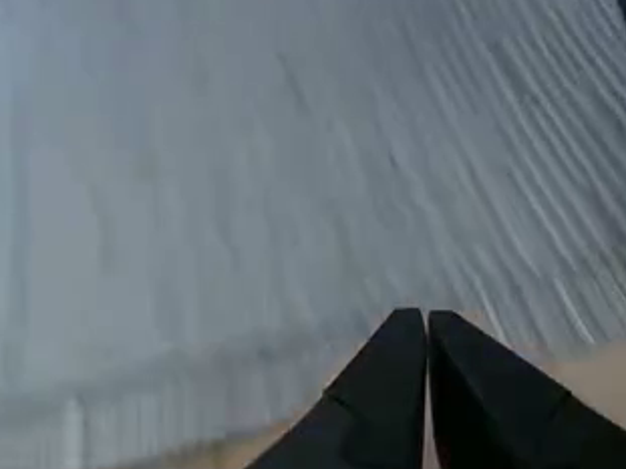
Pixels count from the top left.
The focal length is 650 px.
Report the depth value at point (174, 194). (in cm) 16.5 centimetres
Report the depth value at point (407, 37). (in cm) 18.7 centimetres
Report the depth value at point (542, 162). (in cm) 15.3 centimetres
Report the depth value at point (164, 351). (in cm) 13.9 centimetres
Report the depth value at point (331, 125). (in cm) 17.0 centimetres
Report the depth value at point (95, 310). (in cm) 14.7 centimetres
